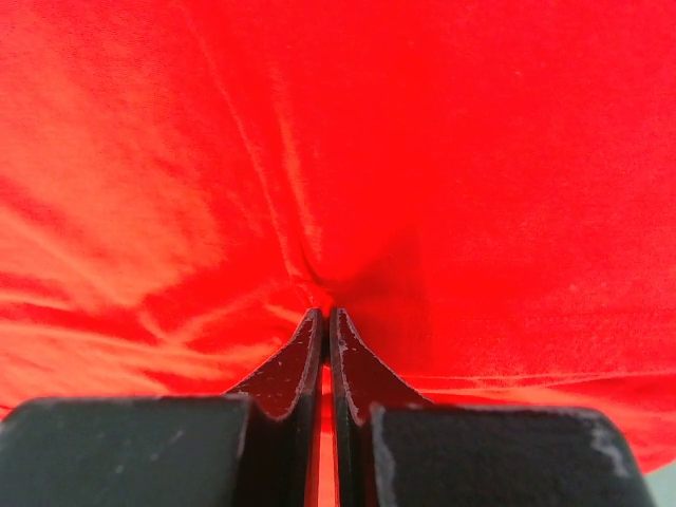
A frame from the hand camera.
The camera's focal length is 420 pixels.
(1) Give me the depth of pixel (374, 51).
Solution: approximately 0.125m
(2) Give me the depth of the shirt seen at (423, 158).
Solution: approximately 0.139m
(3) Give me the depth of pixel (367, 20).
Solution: approximately 0.121m
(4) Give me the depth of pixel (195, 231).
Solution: approximately 0.174m
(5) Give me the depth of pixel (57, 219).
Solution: approximately 0.190m
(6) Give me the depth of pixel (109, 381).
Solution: approximately 0.242m
